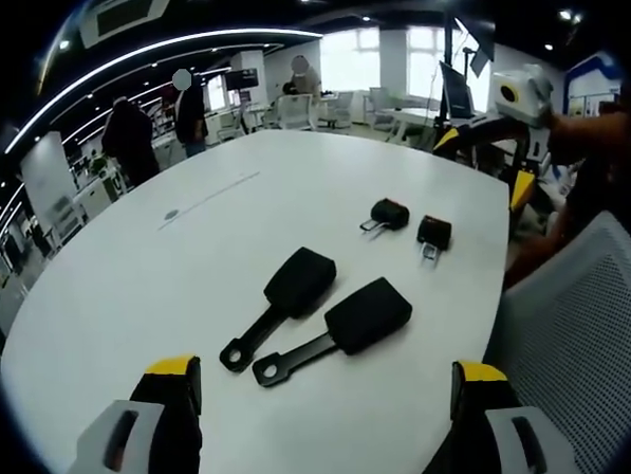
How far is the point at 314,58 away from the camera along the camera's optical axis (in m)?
3.63

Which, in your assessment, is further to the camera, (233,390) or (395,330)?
(395,330)

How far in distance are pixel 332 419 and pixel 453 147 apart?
0.33 metres

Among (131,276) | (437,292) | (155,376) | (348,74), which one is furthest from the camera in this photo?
(348,74)

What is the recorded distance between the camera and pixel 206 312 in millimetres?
234

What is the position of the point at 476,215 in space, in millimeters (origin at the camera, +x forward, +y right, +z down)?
(347, 305, -47)

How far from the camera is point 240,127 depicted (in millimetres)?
3167

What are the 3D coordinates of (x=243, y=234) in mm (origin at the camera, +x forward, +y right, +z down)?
(342, -114, -5)

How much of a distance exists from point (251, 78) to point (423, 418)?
12.462 feet

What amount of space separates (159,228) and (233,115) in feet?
11.83

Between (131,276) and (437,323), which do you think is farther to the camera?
(131,276)

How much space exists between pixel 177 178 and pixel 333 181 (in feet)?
1.71

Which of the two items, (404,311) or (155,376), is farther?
(404,311)

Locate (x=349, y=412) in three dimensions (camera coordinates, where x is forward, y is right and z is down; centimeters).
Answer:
(14.5, 2.8, 14.7)

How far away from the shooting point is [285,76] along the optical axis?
385.6 cm

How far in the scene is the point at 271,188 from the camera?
1.497 feet

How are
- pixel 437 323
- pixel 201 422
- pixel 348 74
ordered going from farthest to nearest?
pixel 348 74
pixel 437 323
pixel 201 422

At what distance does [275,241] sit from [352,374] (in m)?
0.21

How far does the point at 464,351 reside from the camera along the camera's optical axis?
0.554 ft

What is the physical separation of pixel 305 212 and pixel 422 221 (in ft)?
0.62

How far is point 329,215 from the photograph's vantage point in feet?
1.20

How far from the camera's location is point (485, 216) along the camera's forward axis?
1.128ft

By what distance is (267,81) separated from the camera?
4.05m
